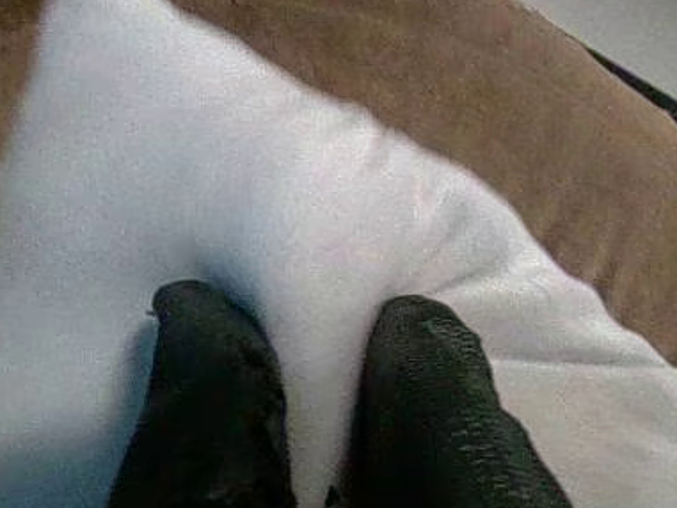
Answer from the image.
A string stretched from the surface at <61, 253> to the surface at <453, 260> would measure two inches.
The depth of the surface at <453, 260> is four inches.
Measured from the camera, the surface at <198, 265> is four inches away.
